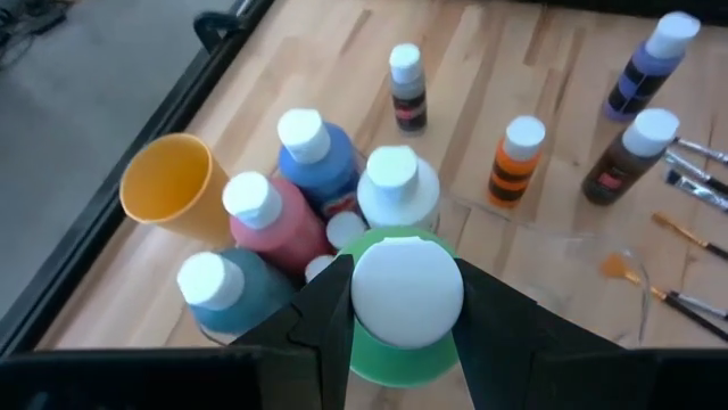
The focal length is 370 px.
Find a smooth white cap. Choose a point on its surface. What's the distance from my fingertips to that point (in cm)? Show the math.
Where the fingertips would meet: at (401, 272), depth ≈ 11.0 cm
Smooth white cap: at (678, 26), depth ≈ 28.0 cm
Forward = object depth - fingertip depth = 28.0 - 11.0 = 17.0 cm
Right of the fingertips ≈ 22.9 cm
Down from the fingertips ≈ -15.8 cm
Distance = sqrt(forward^2 + right^2 + down^2) = sqrt(17.0^2 + 22.9^2 + (-15.8)^2) = 32.6 cm
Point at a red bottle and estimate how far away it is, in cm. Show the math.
Location: (276, 227)
Edges: (257, 251), (297, 188)
Apparent size = sqrt((297 - 257)^2 + (251 - 188)^2) = 75 px
Physical size ≈ 4.5 cm
Distance from the camera = focal length * physical size / apparent size = 370 * 4.5 / 75 = 22.2 cm
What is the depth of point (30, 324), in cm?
36.7
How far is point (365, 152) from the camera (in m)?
0.402
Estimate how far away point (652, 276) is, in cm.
30.2
